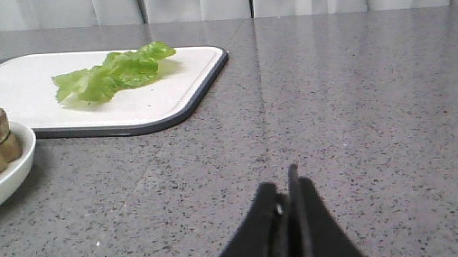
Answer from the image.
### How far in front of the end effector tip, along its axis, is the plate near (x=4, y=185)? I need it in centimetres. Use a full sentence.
The fingertips would draw level with the plate near (x=4, y=185) after a forward move of 15.1 cm.

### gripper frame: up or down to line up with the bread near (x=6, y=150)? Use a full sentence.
For pointing at the bread near (x=6, y=150), the required vertical shift in the gripper's own frame is down.

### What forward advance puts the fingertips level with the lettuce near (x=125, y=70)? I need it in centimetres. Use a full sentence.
The forward distance from the fingertips along the approach axis to the lettuce near (x=125, y=70) is 36.9 cm.

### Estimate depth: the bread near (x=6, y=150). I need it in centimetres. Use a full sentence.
The distance between the lens and the bread near (x=6, y=150) is 34.3 cm.

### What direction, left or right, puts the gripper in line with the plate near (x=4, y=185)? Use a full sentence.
The plate near (x=4, y=185) is positioned to the gripper's left.

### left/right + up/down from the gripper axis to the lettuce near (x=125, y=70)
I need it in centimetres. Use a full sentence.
The alignment correction needed for the lettuce near (x=125, y=70) in the gripper's own frame is 17.4 cm to the left and 7.7 cm down.

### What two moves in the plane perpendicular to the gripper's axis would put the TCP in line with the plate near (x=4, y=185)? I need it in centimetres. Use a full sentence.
The in-plane displacement from the gripper axis to the plate near (x=4, y=185) amounts to 18.0 cm to the left and 8.6 cm down.

